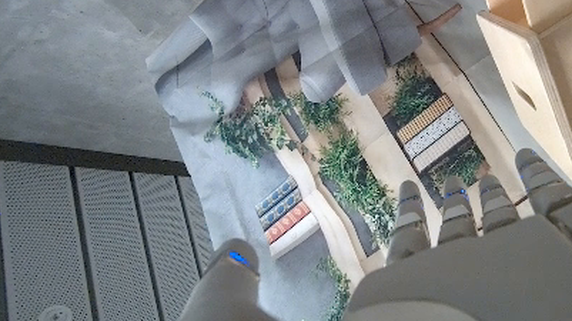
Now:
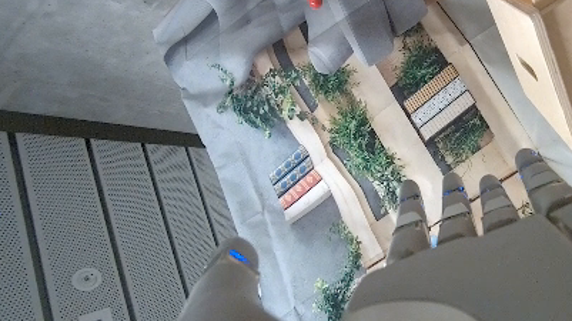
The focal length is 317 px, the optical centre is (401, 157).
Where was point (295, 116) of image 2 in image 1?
[285, 145]
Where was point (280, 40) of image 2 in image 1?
[272, 69]
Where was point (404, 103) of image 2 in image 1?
[397, 133]
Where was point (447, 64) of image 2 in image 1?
[441, 94]
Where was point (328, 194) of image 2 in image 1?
[317, 228]
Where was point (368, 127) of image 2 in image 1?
[360, 158]
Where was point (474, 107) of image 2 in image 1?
[469, 138]
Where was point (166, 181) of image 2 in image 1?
[152, 212]
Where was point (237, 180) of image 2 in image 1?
[222, 212]
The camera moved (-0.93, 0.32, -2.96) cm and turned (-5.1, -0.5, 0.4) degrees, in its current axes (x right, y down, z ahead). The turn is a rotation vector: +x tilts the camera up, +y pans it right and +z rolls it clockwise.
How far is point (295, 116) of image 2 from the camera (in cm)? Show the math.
In image 1: (285, 145)
Lens distortion: small
Without the rotation = (285, 145) rotated by (5.1, 0.5, -0.4) degrees = (287, 117)
Shift in x = 287 - 295 = -8 px, too small to triangulate
Depth by eye ~ 75.7 cm
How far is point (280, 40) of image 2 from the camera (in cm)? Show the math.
In image 1: (272, 69)
Lens distortion: small, but non-square pixels can throw off triangulation
Depth by eye ~ 78.3 cm
